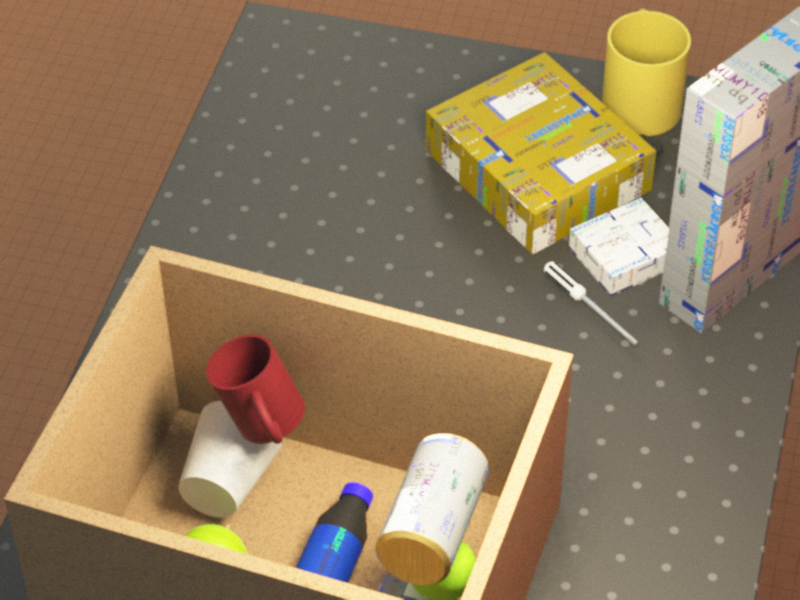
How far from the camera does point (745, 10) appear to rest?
3.386m

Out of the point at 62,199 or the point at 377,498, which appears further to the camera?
the point at 62,199

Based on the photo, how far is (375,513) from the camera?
1.973 meters

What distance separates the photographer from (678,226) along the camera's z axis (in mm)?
2050

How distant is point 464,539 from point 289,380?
22.6 centimetres

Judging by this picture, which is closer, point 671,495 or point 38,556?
point 38,556

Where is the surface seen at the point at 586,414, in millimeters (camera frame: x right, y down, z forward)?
(183, 113, 2054)

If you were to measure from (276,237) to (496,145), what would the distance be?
9.95 inches

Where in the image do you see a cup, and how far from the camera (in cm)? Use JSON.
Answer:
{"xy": [222, 464], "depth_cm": 192.3}

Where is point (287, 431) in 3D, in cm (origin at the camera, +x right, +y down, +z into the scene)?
(-10.3, 12.0, 190.9)

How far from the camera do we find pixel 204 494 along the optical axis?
1934 mm

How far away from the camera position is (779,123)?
6.471ft

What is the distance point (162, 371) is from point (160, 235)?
0.898ft

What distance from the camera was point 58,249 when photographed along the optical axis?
3047 millimetres

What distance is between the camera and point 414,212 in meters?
2.237

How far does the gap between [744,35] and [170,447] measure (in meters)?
1.631

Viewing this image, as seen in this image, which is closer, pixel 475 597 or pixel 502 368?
pixel 475 597

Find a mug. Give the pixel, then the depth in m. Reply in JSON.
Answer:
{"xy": [255, 389], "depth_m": 1.865}

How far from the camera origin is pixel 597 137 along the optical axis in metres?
2.224
